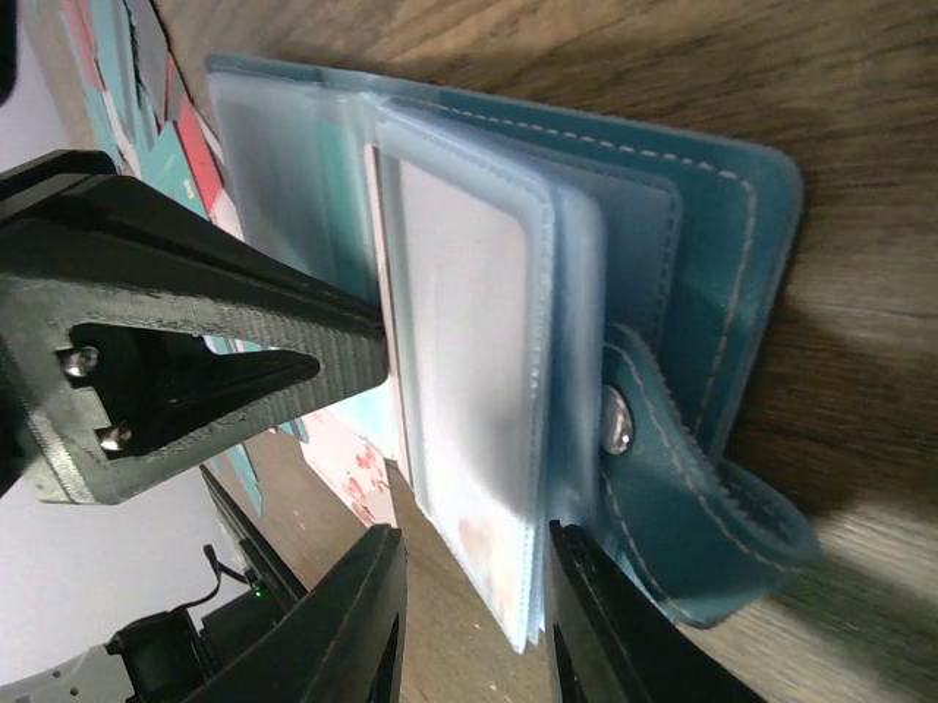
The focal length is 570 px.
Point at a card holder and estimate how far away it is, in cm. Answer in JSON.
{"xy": [652, 230], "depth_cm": 7.1}
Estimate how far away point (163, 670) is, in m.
0.441
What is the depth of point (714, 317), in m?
0.069
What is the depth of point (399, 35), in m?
0.103
